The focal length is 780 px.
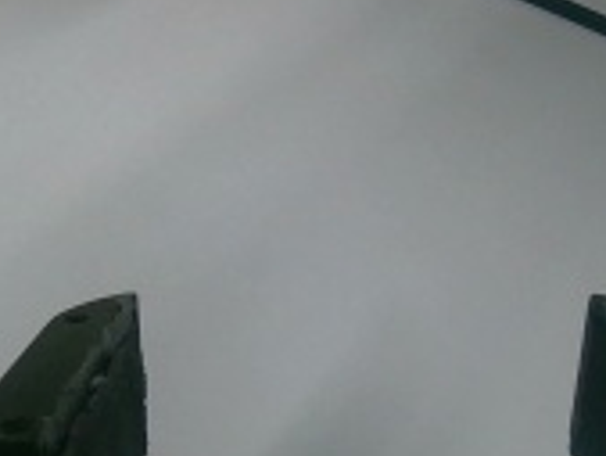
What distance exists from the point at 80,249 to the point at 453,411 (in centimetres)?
10.8

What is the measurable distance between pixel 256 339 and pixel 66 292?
51 millimetres

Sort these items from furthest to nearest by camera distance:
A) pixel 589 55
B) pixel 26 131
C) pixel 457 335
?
pixel 589 55 → pixel 26 131 → pixel 457 335

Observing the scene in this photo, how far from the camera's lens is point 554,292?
0.23 metres

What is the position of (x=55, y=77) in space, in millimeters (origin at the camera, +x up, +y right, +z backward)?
(47, -78, -251)

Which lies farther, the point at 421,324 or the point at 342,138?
the point at 342,138

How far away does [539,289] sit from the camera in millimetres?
227

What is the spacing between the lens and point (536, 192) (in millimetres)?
253

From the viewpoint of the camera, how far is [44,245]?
0.686ft

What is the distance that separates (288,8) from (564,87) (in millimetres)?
104

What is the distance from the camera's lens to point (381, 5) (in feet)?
0.99

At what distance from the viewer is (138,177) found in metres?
0.23

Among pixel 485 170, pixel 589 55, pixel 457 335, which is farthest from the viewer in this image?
pixel 589 55

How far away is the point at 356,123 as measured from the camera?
26.0 cm

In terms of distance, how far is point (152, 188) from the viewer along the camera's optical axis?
22.8cm

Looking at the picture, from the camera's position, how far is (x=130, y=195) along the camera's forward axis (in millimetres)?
225

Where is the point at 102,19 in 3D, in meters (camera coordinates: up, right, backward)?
(0.070, -0.068, -0.272)

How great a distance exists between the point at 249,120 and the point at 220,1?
0.199 ft

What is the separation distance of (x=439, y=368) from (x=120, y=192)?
0.10 metres

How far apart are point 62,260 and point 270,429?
2.85 inches

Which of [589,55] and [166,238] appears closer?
[166,238]

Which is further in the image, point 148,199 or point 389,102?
point 389,102

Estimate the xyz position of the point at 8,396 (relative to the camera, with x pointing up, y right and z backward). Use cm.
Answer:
(-1.7, -2.9, -7.5)
